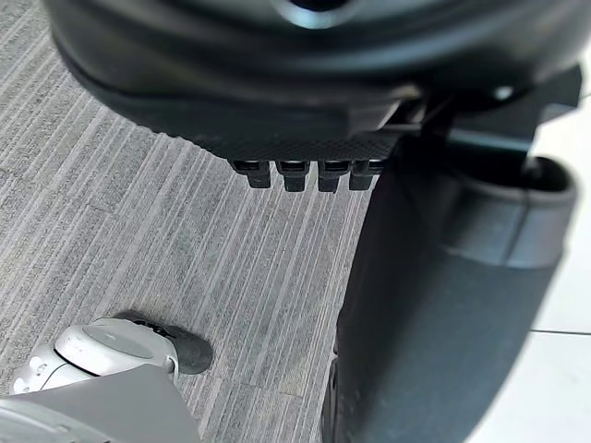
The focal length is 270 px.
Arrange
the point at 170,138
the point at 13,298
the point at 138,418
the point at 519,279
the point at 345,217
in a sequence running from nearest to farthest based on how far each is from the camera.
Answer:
the point at 519,279, the point at 138,418, the point at 13,298, the point at 170,138, the point at 345,217

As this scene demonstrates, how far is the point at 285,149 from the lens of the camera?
0.261 ft

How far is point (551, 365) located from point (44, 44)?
1.080 metres

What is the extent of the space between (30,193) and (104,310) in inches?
9.88

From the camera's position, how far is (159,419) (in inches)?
7.75

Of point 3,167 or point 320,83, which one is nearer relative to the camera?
point 320,83

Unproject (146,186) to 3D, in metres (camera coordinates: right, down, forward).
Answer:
(-0.342, -0.096, 0.583)

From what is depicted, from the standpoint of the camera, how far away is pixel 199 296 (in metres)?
0.580

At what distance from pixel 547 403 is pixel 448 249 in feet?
1.680

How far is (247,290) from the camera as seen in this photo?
24.55 inches

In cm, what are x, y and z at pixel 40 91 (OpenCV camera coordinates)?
(-53.3, -27.7, 54.0)

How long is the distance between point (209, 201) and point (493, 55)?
638mm

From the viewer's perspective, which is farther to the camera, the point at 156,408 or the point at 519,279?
the point at 156,408

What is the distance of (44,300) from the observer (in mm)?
478

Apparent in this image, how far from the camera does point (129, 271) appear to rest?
0.541 meters

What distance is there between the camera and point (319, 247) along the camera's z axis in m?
0.721

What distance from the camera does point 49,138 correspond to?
53.1 cm

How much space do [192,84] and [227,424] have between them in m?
0.673

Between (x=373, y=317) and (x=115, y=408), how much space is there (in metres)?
0.221

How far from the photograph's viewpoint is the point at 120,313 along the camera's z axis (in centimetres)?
52.1

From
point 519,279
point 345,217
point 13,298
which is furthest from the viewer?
point 345,217

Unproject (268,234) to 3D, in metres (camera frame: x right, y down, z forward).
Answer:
(-0.100, 0.005, 0.670)
